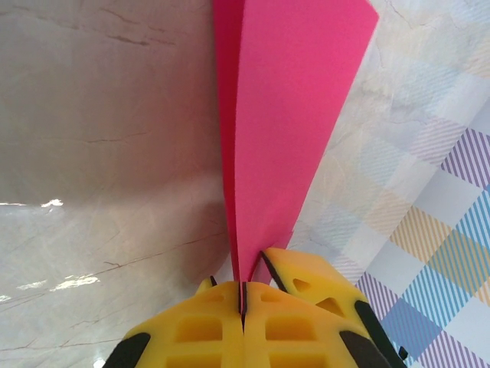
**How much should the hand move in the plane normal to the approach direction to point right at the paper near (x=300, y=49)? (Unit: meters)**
The sideways and vertical offset from the gripper's axis to the paper near (x=300, y=49) is 0.021 meters to the right and 0.069 meters up.

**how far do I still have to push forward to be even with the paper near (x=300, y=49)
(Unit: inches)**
Around 2.0 inches to go.

